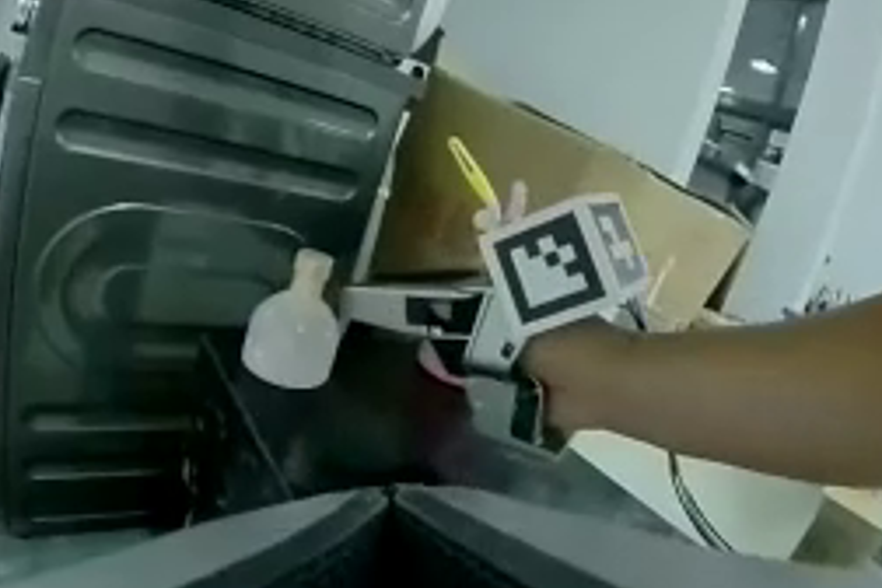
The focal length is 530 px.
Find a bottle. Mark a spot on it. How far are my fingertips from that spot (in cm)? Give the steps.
Where the fingertips would meet: pixel (413, 486), depth ~ 11.0 cm
Bottle: pixel (292, 330), depth ~ 42.5 cm
Ahead = object depth - fingertip depth = 42.5 - 11.0 = 31.5 cm
Right of the fingertips ~ -7.7 cm
Down from the fingertips ~ 1.8 cm
Straight-line distance = sqrt(ahead**2 + right**2 + down**2) = sqrt(31.5**2 + (-7.7)**2 + 1.8**2) = 32.5 cm
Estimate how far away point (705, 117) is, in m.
1.21
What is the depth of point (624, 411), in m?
0.28
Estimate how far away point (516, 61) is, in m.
1.64
